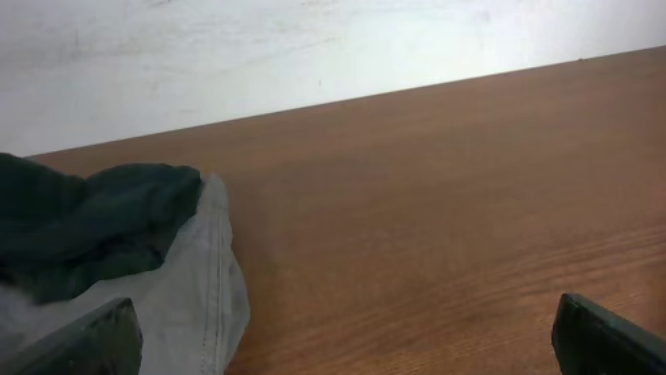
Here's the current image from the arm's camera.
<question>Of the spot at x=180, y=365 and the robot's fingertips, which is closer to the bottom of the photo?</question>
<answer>The spot at x=180, y=365</answer>
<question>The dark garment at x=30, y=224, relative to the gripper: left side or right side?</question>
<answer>Left</answer>
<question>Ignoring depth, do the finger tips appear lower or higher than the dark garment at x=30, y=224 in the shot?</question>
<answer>Lower</answer>
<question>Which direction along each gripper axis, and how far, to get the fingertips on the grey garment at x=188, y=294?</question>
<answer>9.9 centimeters left, 11.4 centimeters down and 13.2 centimeters forward</answer>
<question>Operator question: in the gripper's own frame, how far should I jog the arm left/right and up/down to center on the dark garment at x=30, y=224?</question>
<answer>20.6 centimeters left and 8.1 centimeters down</answer>
